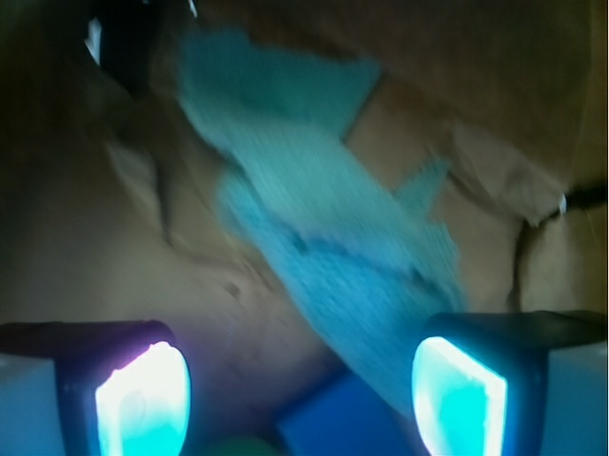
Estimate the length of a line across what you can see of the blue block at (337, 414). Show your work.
True span ≈ 3.3 cm
Edge pixels: (285, 414), (396, 414)
Span in the image = 396 - 285 = 111 px
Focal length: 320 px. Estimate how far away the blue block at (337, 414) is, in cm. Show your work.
Distance from the camera = focal length · true span / span in the image = 320 · 3.3 / 111 = 9.5 cm
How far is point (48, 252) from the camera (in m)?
0.10
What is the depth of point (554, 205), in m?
0.10
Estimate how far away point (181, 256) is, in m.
0.11
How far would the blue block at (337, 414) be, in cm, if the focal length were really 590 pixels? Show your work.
Distance from the camera = focal length · true span / span in the image = 590 · 3.3 / 111 = 17.5 cm
